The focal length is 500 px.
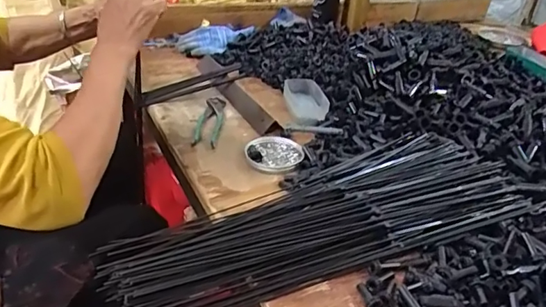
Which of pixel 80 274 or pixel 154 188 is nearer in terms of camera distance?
pixel 80 274

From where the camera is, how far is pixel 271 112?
0.906m

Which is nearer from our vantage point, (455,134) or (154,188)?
(455,134)

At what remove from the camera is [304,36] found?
1.083 m

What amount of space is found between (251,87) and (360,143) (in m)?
0.281

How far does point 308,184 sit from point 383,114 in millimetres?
256

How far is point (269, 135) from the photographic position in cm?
81.4

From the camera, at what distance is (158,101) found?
89.7cm

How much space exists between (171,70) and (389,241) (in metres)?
0.617

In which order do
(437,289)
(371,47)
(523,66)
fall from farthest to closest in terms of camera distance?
(523,66) > (371,47) > (437,289)

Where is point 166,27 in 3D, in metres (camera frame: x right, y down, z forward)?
(-0.241, -0.285, 1.127)

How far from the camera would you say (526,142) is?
0.799 metres

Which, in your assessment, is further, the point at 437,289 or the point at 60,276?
the point at 60,276

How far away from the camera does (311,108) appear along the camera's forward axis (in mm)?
887

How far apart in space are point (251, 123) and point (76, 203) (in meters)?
0.353

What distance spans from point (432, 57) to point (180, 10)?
1.853 ft

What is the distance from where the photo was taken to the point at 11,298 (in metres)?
0.706

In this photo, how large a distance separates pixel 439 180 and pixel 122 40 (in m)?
0.462

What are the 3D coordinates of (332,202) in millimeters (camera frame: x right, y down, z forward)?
(75, 61, 625)

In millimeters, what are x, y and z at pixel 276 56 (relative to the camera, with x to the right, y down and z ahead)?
(8, -203, 1046)

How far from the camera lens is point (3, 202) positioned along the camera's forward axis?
53.0 centimetres

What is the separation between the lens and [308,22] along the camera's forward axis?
3.757 ft

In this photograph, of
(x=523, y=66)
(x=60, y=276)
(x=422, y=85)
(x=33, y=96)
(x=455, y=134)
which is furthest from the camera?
(x=33, y=96)
